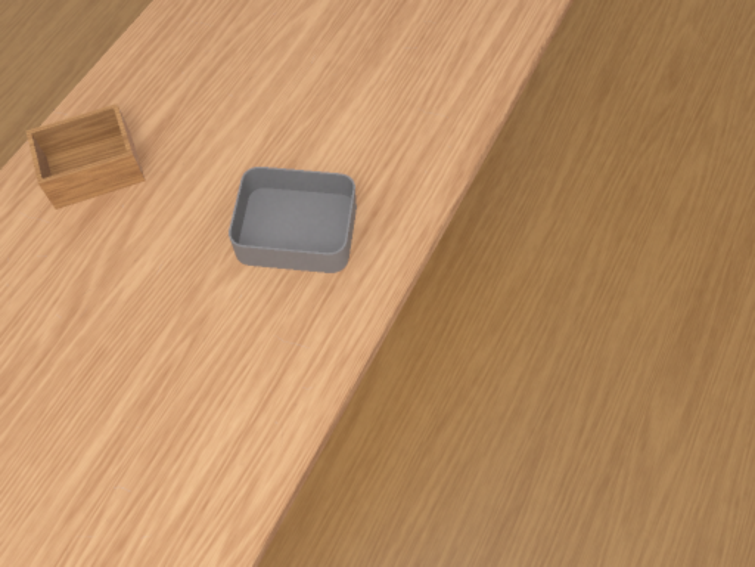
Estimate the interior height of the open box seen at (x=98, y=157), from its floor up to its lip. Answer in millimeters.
52

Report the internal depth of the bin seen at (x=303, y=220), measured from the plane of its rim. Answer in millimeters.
44

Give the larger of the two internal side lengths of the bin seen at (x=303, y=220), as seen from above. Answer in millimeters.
141

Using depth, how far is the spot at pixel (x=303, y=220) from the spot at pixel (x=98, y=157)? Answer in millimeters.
302

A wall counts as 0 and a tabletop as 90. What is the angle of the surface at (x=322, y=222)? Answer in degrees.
90

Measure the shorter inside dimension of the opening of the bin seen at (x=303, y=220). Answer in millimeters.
115

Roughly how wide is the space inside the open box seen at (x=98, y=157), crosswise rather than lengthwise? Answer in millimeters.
79

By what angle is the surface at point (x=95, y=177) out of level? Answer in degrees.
90

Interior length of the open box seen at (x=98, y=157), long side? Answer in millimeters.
109

